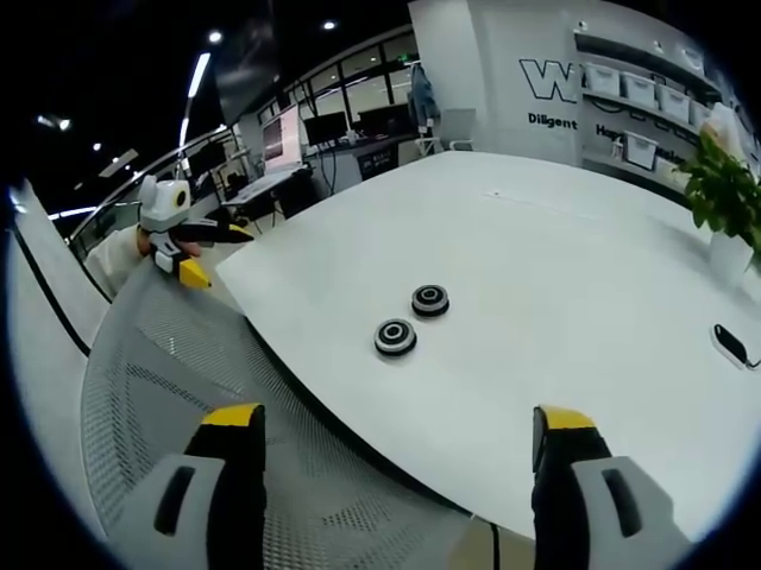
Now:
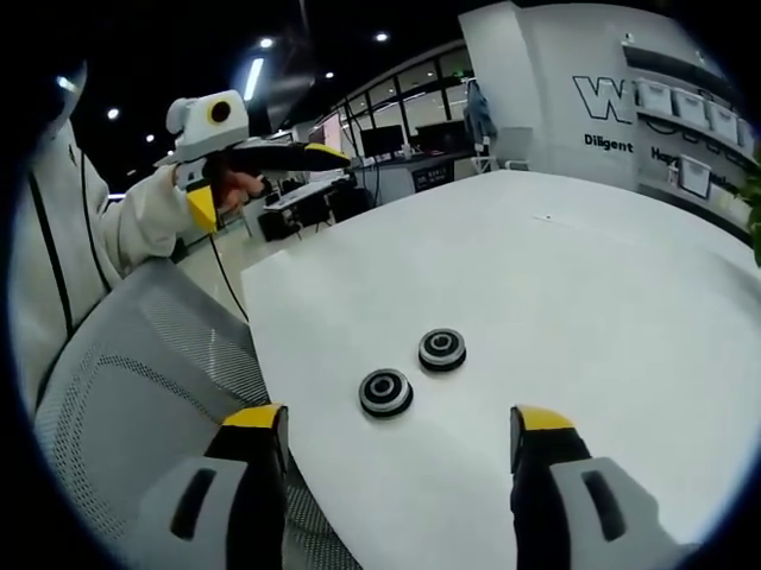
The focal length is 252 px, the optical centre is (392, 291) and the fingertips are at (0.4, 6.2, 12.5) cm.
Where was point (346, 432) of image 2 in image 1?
[369, 374]
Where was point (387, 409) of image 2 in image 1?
[398, 349]
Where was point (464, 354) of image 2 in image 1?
[448, 302]
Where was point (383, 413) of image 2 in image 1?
[395, 353]
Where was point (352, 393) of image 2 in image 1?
[367, 340]
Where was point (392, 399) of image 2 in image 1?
[402, 341]
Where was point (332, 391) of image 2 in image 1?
[346, 345]
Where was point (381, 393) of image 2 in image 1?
[392, 337]
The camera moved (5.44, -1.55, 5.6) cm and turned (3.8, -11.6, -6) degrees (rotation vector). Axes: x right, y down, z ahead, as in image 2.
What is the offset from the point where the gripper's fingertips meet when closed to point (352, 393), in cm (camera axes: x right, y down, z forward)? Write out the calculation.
In image 1: (367, 340)
Lens distortion: small
Corrected for the turn = (367, 340) rotated by (-3.8, 11.6, 6) degrees = (412, 357)
Shift in x = 412 - 352 = 60 px
Pixels from centre = 412 - 392 = 20 px
Depth = (focal length * move right - pixels from centre * move ahead) / shift = (252 * 5.44 - 20 * 5.6) / 60 = (1370.88 - 112) / 60 = 1258.88 / 60 = 21.0 cm
Right of the camera: about -3.6 cm
Down from the camera: about 9.1 cm
Offset = (right, down, depth) - fingertips = (-3.6, 9.1, 21.0) - (0.4, 6.2, 12.5) = (-4.0, 2.9, 8.5) cm
Would closing now pinch that exact spot? no
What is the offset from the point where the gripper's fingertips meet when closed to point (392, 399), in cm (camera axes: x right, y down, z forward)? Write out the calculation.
In image 1: (402, 341)
Lens distortion: small
Corrected for the turn = (402, 341) rotated by (-3.8, 11.6, 6) degrees = (448, 364)
Shift in x = 448 - 392 = 56 px
Pixels from centre = 448 - 392 = 56 px
Depth = (focal length * move right - pixels from centre * move ahead) / shift = (252 * 5.44 - 56 * 5.6) / 56 = (1370.88 - 313.6) / 56 = 1057.28 / 56 = 18.9 cm
Right of the camera: about 0.0 cm
Down from the camera: about 8.7 cm
Offset = (right, down, depth) - fingertips = (0.0, 8.7, 18.9) - (0.4, 6.2, 12.5) = (-0.4, 2.5, 6.4) cm
Would closing now pinch that exact spot? no
